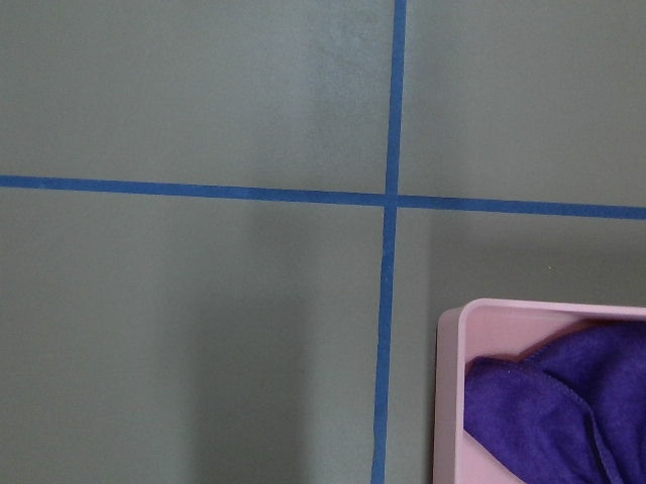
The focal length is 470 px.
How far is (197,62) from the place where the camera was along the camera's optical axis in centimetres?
39.9

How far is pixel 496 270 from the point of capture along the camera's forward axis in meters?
0.370

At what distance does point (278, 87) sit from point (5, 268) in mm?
272

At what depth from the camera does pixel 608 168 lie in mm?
376

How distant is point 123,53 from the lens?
0.402 meters

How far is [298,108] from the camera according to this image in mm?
391

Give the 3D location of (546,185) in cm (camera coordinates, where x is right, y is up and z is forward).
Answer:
(17.9, 4.5, 37.6)

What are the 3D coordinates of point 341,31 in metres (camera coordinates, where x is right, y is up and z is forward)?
(0.015, 0.178, 0.397)

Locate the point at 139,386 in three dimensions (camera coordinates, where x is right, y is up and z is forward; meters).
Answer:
(-0.147, -0.116, 0.371)

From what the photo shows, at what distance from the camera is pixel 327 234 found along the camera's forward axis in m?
0.379

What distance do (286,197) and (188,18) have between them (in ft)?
0.590

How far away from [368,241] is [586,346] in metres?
0.179

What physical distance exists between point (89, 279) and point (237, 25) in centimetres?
24.8

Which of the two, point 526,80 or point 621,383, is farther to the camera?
point 526,80

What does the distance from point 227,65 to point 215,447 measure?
0.313 meters

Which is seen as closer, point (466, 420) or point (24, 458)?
point (466, 420)

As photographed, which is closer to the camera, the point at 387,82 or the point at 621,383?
the point at 621,383

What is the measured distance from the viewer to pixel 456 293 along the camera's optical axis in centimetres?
36.9

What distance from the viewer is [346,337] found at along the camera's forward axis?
1.211 feet

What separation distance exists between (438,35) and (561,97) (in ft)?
0.373

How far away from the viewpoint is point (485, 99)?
38.6 cm
